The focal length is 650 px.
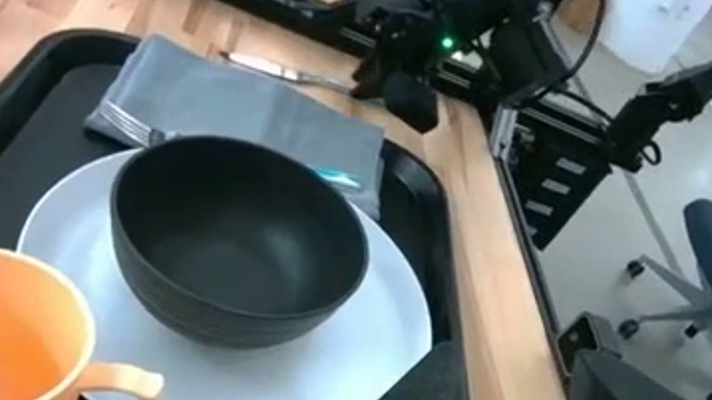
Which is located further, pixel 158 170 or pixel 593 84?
pixel 593 84

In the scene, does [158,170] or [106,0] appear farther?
[106,0]

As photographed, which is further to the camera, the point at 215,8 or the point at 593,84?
the point at 593,84

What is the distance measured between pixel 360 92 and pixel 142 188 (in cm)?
37.3

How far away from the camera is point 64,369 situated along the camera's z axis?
0.317m

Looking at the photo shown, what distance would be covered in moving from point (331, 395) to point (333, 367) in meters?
0.022

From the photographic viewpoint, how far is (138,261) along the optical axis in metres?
0.357

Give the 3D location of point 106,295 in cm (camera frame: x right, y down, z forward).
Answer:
(-14.6, 5.8, 40.7)

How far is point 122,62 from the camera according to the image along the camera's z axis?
618 millimetres

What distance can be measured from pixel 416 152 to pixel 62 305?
464mm

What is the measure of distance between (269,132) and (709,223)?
195.4 centimetres

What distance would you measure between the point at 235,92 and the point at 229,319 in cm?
30.6

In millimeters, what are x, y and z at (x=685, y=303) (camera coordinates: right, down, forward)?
(1283, 399, 2331)

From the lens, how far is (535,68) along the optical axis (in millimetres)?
611

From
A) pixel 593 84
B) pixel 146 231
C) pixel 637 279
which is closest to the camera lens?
pixel 146 231

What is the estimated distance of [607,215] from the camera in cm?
271.1

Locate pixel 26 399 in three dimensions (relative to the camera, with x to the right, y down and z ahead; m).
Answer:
(-0.163, 0.101, 0.344)

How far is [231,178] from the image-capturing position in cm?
45.6

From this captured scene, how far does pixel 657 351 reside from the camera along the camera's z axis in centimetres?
214.2

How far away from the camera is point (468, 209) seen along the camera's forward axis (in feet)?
2.143

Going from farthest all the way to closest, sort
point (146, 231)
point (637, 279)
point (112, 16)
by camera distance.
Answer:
point (637, 279), point (112, 16), point (146, 231)

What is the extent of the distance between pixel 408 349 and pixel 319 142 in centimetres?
23.8

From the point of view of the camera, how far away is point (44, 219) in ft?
1.343
